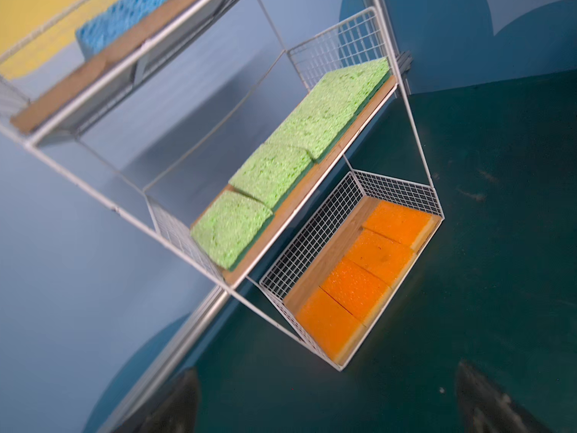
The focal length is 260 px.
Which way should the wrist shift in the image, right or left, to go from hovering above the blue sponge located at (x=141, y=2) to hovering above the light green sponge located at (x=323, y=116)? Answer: right
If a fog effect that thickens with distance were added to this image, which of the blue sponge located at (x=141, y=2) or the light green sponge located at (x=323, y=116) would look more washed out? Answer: the light green sponge
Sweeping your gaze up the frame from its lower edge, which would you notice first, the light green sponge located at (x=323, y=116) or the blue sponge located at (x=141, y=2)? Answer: the light green sponge
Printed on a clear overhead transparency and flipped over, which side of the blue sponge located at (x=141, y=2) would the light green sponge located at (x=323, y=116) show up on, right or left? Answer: left
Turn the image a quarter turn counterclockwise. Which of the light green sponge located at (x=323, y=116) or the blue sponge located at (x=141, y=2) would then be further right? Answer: the light green sponge
